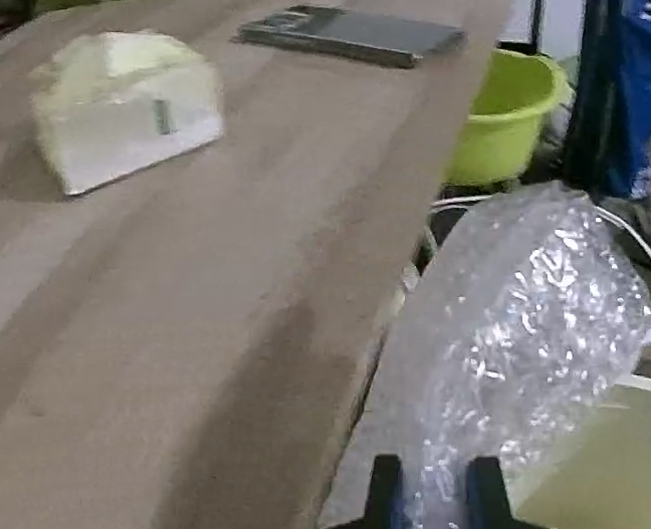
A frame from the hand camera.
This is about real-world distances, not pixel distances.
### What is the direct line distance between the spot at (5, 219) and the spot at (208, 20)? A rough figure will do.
~33 cm

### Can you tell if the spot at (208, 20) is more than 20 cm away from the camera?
yep

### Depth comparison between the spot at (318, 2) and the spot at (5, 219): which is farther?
the spot at (318, 2)

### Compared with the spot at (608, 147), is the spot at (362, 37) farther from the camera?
nope

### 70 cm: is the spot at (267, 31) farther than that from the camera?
nope

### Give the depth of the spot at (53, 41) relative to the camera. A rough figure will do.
~60 cm

